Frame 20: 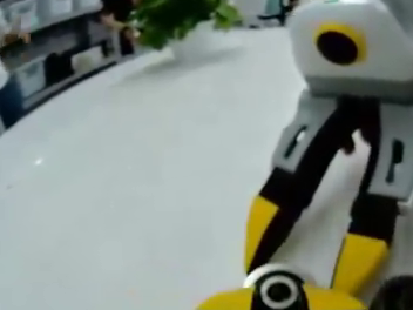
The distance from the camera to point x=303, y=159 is 14.1 centimetres.
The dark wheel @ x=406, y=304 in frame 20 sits 7.9 centimetres from the camera.
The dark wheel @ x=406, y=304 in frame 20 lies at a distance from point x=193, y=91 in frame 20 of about 46.9 centimetres.
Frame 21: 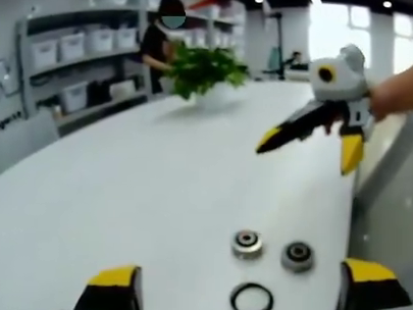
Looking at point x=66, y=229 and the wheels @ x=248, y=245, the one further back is point x=66, y=229.
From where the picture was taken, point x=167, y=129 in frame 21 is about 77.2 centimetres away.
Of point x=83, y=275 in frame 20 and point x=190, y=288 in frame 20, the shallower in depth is point x=190, y=288 in frame 20.
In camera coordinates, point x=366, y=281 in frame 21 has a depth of 6.2 centimetres.
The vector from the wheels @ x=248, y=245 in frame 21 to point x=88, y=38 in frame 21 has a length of 236.2 centimetres.
